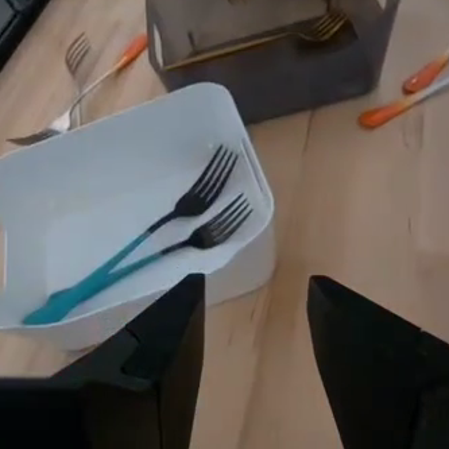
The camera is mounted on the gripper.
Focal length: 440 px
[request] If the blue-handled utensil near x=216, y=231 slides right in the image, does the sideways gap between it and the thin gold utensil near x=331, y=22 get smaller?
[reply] Yes.
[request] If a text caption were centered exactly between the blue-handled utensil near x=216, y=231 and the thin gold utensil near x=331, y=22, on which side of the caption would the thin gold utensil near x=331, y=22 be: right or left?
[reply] Right.
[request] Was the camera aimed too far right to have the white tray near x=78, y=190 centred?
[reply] Yes.
